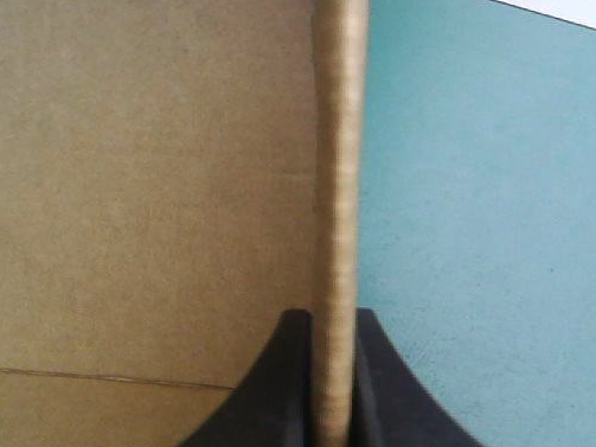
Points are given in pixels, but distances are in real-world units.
Q1. distance the spot at pixel (410, 29) and the spot at pixel (79, 113)
A1. 14.7 in

Q2. From the camera, how far is the spot at pixel (420, 66)?
A2. 18.4 in

Q3. What's the depth to the spot at pixel (56, 352)?
A3. 7.3 in

Q4. Okay, the spot at pixel (410, 29) versus the spot at pixel (79, 113): which one's closer to the camera?
A4. The spot at pixel (79, 113)

Q5. So is the spot at pixel (551, 10) further from the camera than 10 in, would you say? Yes or no?
A5. Yes

Q6. Quick one: the spot at pixel (404, 83) or the spot at pixel (126, 366), which is farther out from the camera?
A6. The spot at pixel (404, 83)

